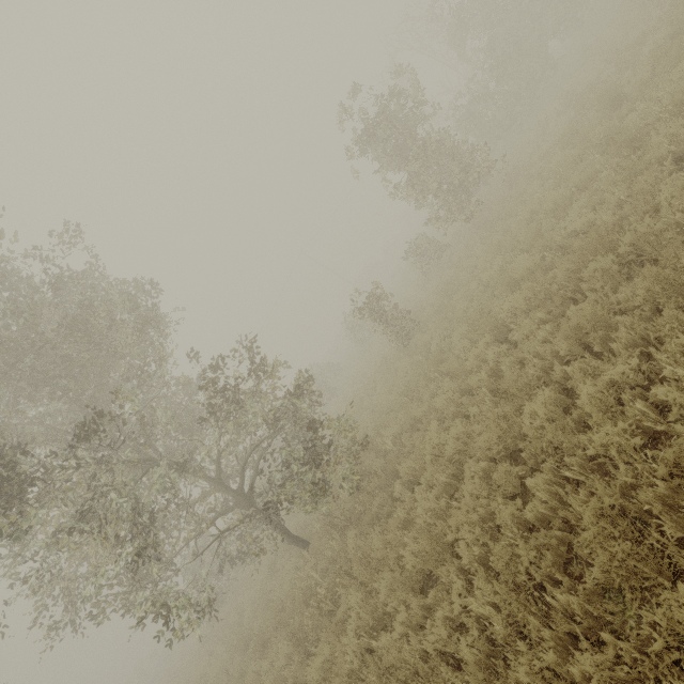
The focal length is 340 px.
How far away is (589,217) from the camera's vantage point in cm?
664

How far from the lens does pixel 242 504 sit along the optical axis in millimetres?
10375

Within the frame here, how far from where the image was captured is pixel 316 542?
10.3 meters

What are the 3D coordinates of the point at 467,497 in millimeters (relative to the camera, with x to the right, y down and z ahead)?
(1915, 2371, 5215)

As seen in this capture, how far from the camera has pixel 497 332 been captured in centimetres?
773

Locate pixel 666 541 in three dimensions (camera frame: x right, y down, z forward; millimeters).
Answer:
(2671, 1641, 2816)

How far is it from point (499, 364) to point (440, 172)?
10.6 metres

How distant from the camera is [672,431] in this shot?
11.4ft

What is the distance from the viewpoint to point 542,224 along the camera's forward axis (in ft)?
29.0

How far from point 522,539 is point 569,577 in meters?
0.52

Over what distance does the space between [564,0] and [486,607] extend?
24679mm

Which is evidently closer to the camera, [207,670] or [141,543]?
[141,543]

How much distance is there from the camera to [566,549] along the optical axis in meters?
3.87

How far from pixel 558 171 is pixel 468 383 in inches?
268

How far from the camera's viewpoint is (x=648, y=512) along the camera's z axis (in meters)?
3.19

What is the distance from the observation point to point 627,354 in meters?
4.26

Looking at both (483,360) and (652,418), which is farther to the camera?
(483,360)

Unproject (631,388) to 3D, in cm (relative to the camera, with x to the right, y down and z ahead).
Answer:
(361, 58, 427)

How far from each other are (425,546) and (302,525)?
8.30 metres

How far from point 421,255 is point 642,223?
12663 millimetres

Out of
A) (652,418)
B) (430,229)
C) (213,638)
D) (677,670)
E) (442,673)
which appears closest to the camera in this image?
(677,670)

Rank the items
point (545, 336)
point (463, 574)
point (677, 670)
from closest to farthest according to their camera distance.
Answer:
point (677, 670) < point (463, 574) < point (545, 336)

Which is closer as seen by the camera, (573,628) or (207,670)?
(573,628)
